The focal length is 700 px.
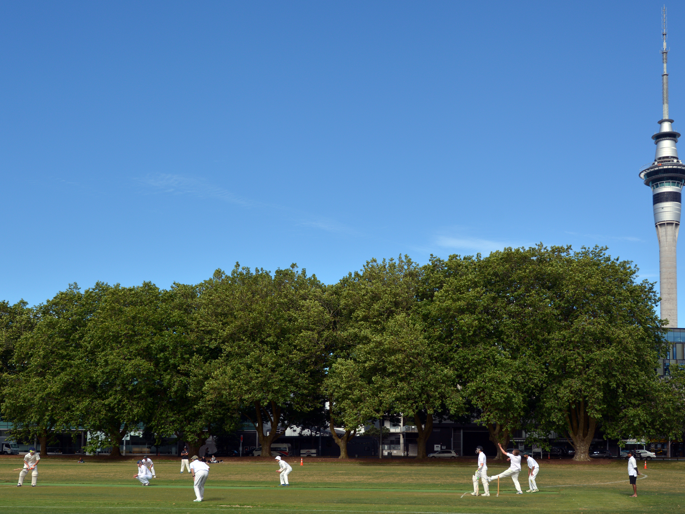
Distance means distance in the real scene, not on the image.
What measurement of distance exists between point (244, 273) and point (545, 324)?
104ft

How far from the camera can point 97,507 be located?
23538 millimetres

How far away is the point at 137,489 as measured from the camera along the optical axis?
33045mm

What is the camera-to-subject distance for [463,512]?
22401 mm

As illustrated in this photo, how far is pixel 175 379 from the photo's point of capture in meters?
67.7

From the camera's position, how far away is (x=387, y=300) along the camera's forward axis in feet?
216

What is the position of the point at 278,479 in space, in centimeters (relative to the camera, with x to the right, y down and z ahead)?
(-373, 1309, 4128)

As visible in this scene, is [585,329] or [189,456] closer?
[585,329]

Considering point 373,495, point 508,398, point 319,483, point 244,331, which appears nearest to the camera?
point 373,495

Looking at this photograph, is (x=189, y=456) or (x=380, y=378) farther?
(x=189, y=456)

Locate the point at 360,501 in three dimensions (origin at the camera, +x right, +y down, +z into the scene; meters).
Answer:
(0.68, 9.33, 26.89)

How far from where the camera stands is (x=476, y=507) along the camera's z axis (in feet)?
79.0

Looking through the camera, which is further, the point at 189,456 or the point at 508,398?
the point at 189,456

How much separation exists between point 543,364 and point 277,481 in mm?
30305

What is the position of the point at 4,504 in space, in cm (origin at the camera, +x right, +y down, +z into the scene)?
(-1200, 878, 2475)

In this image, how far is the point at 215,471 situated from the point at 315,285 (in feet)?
92.1

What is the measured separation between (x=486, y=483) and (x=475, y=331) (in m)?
33.7

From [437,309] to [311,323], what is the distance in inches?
494

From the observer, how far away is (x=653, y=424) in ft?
200

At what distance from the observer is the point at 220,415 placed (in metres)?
67.7

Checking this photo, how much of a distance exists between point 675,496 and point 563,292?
32587 mm

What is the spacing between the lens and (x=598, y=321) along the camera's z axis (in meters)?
58.4

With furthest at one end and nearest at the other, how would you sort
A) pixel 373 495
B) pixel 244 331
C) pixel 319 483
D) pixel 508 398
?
pixel 244 331 > pixel 508 398 > pixel 319 483 > pixel 373 495
